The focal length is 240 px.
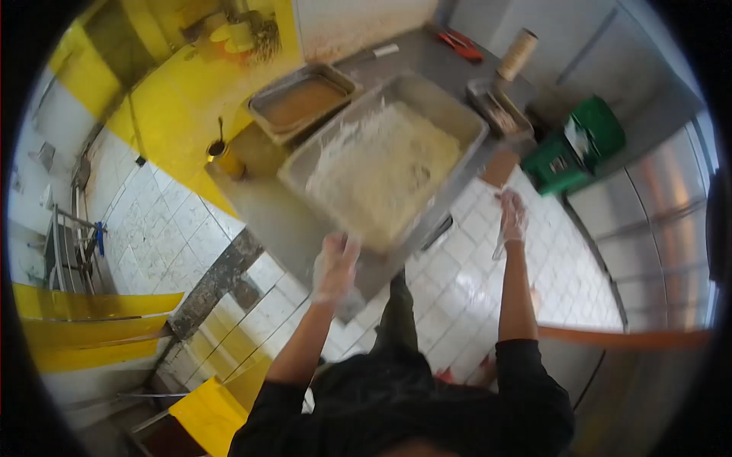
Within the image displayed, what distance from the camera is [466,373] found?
119.1 centimetres

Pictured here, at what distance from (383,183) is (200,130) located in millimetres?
570

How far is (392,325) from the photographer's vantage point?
0.702 metres

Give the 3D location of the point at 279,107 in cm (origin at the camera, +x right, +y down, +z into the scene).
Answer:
(-27.5, -37.4, 61.6)

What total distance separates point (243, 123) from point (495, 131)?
2.797ft

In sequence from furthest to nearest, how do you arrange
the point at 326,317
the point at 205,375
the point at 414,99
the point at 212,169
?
the point at 205,375, the point at 414,99, the point at 212,169, the point at 326,317

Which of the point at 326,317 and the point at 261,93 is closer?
the point at 326,317

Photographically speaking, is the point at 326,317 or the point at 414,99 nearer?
the point at 326,317

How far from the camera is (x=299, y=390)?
1.152 feet

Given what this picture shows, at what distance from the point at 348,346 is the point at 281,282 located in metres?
0.543

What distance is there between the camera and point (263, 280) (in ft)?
4.144

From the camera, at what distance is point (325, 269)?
411 mm

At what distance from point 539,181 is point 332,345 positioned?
6.367 feet

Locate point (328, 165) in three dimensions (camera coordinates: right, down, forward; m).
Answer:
(-0.110, -0.173, 0.623)

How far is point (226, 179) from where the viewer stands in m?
0.591

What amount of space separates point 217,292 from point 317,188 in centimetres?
111.4

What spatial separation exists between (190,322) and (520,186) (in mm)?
2597

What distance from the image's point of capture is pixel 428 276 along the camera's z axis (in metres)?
1.347

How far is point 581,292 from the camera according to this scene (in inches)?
53.16

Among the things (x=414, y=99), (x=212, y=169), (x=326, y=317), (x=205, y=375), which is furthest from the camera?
(x=205, y=375)

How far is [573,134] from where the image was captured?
98.7 cm

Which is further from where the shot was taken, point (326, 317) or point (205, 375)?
point (205, 375)

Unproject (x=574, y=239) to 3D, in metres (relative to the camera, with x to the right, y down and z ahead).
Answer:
(1.762, 0.097, 1.421)
